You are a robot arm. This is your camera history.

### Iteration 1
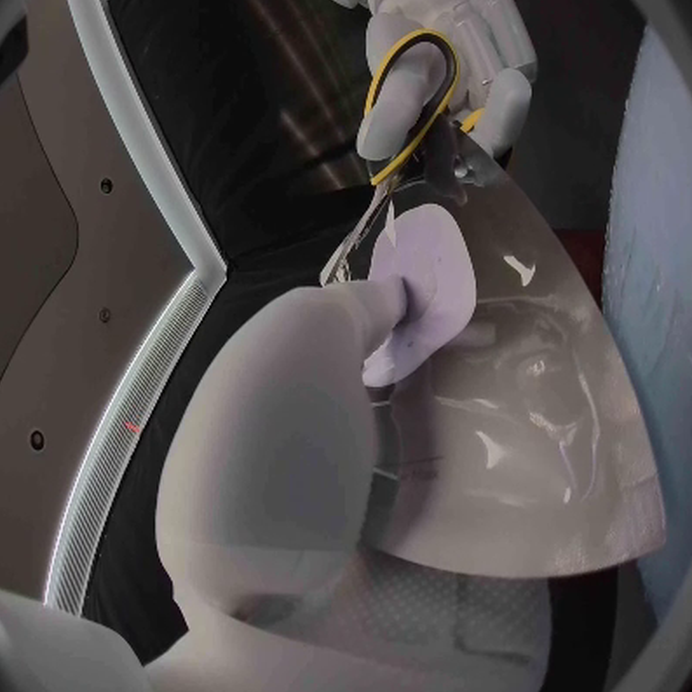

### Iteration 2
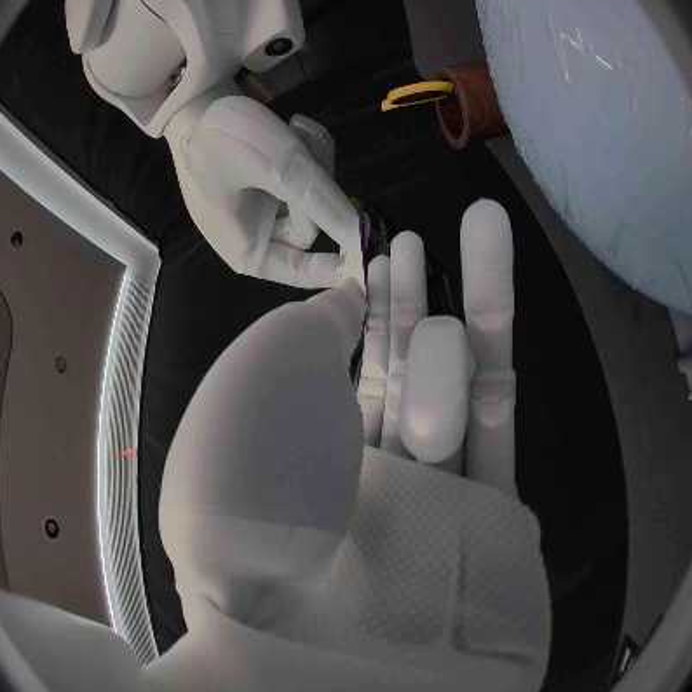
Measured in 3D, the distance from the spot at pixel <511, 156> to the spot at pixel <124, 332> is 164.5 cm.
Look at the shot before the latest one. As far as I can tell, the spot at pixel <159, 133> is 88.7 cm from the camera.
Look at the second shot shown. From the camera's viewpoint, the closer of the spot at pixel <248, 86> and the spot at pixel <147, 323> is the spot at pixel <248, 86>.
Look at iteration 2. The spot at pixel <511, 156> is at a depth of 25.3 cm.
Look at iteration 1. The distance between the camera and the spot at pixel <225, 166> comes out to 105.7 cm.
